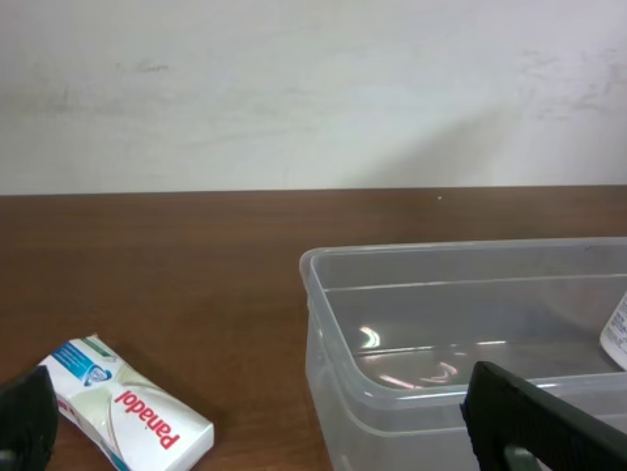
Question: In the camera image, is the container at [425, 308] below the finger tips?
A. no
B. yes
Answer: A

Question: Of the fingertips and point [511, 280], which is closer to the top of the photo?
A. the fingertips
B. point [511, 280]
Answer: B

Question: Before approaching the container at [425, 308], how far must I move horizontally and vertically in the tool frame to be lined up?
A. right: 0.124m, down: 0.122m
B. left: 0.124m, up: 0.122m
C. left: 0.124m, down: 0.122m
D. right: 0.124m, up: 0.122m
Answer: A

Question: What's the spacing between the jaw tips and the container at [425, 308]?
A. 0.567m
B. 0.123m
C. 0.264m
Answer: C

